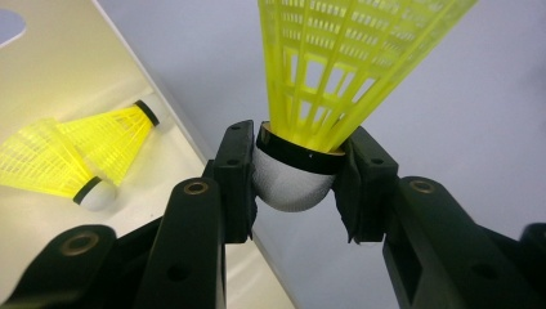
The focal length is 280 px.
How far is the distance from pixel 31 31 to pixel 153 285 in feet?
0.719

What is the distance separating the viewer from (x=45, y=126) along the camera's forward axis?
20.8cm

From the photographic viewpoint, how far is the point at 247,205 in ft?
0.275

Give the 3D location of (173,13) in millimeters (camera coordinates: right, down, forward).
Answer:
(-100, -142, 279)

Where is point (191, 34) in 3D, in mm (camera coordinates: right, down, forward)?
(-82, -120, 277)

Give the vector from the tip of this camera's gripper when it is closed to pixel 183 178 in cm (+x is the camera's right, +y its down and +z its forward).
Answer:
(-8.7, 2.6, 14.9)

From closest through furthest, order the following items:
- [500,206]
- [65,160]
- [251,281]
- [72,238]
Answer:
[72,238], [65,160], [251,281], [500,206]

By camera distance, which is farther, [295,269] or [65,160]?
[295,269]

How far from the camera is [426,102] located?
28.0cm

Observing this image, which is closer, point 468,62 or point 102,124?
point 102,124

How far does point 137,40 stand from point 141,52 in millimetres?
13

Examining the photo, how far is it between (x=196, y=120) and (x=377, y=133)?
177 millimetres

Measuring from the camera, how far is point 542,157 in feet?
0.917

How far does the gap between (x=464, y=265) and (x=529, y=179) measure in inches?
12.43

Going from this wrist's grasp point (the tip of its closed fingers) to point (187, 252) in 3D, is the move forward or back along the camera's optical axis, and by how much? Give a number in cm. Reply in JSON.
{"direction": "back", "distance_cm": 5.2}

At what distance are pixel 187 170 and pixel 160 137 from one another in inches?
1.57

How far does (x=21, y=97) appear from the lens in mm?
220

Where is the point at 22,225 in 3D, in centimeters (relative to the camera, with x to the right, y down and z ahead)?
(-22.3, 6.3, 24.6)

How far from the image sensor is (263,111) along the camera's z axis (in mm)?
272

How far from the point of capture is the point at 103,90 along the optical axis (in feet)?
0.842

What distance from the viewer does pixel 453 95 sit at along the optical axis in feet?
0.927

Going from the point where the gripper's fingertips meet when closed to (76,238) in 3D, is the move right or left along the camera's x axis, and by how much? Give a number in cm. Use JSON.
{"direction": "left", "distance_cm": 4.7}

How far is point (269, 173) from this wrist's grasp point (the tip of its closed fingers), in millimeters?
19

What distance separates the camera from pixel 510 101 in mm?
285

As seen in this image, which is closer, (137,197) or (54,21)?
(54,21)

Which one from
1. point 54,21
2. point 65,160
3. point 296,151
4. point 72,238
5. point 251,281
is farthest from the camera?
point 251,281

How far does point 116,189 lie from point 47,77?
104 mm
